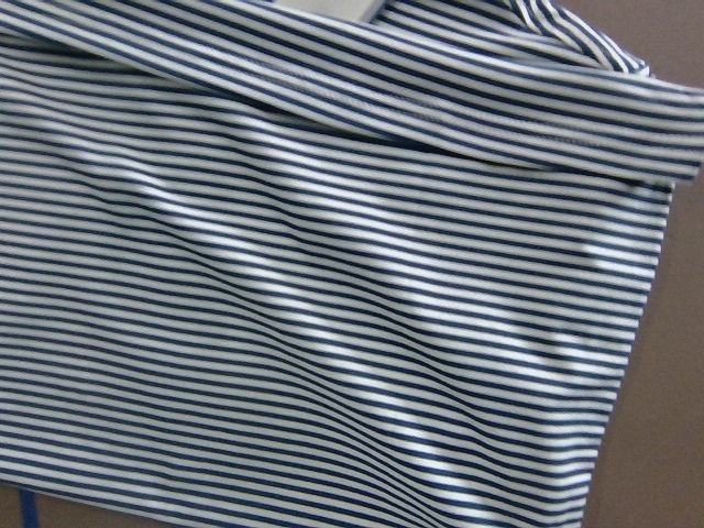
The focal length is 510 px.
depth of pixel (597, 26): 24.8 cm
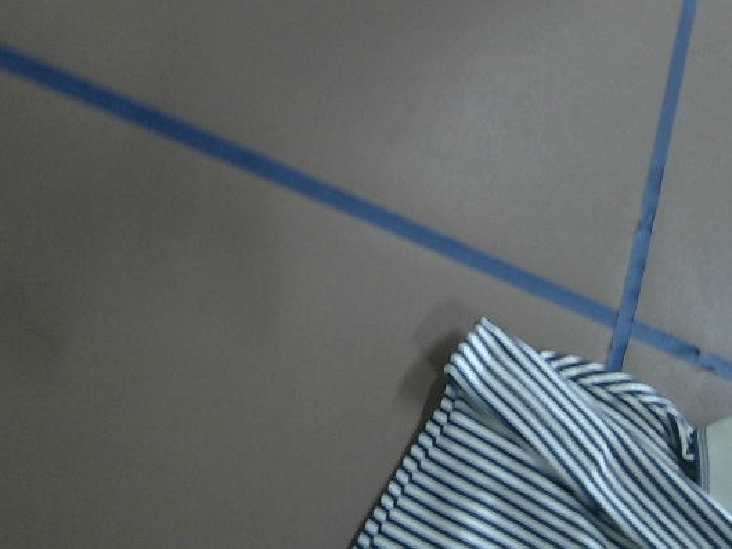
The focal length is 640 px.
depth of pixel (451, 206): 30.6 cm
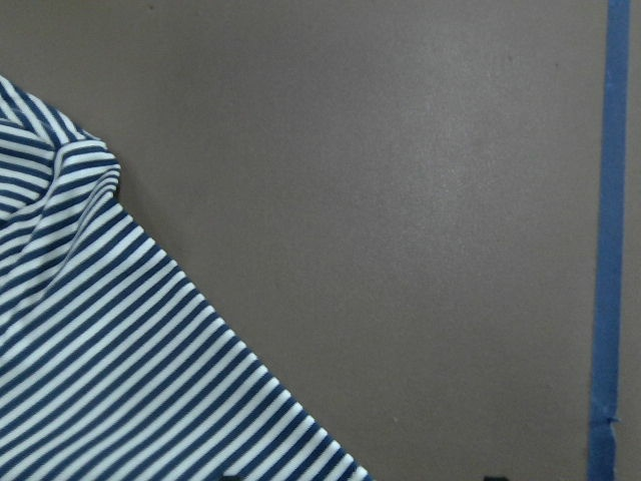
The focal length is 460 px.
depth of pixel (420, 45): 21.4 cm
